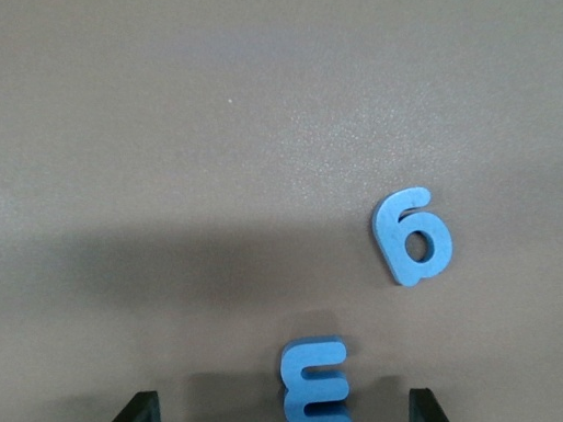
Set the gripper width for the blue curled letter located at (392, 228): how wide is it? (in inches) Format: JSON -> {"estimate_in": 0.9}
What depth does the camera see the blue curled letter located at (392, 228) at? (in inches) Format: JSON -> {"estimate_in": 5.9}
